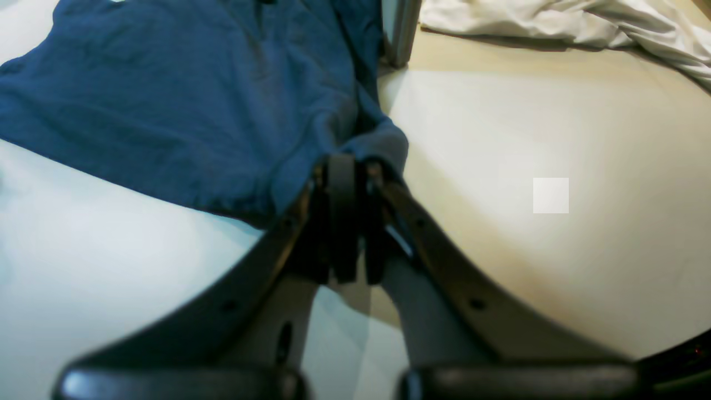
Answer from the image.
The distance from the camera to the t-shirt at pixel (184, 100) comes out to 29.3 cm.
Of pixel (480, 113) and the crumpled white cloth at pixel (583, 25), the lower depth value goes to pixel (480, 113).
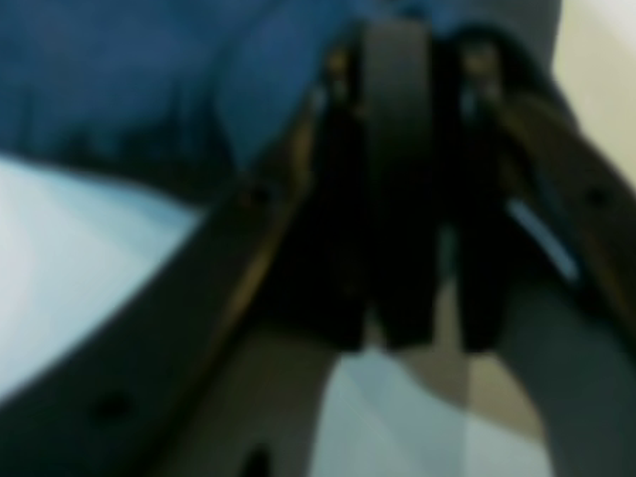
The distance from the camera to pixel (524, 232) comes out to 8.5 cm.
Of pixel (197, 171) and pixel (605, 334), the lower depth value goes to pixel (605, 334).
